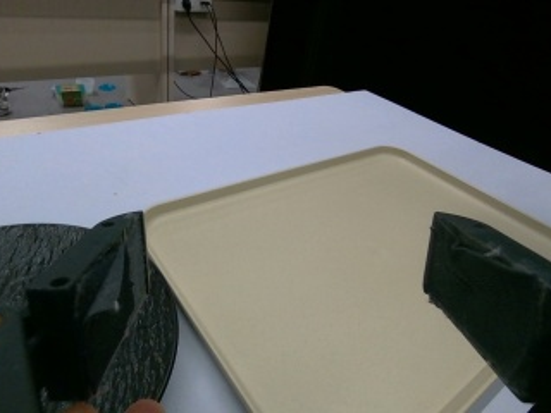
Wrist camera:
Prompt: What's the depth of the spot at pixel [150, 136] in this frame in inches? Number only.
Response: 18.2

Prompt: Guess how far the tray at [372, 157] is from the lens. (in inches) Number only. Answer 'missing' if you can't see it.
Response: 20.2

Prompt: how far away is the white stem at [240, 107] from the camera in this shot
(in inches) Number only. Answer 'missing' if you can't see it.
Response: missing

